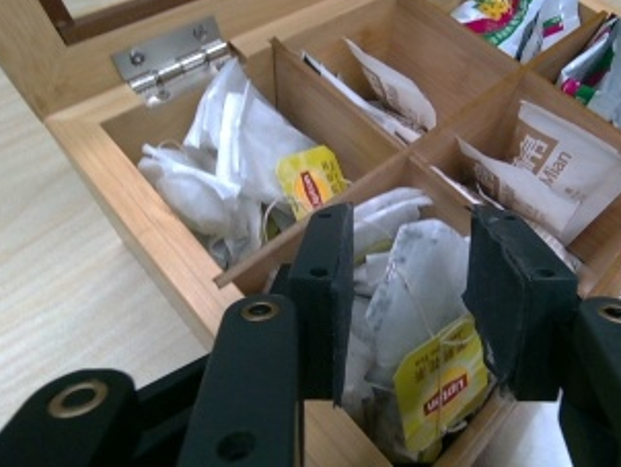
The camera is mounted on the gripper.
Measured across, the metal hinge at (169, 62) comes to 19 mm.
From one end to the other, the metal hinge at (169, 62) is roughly 36 mm.
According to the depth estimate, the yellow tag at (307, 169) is 152 mm from the camera.
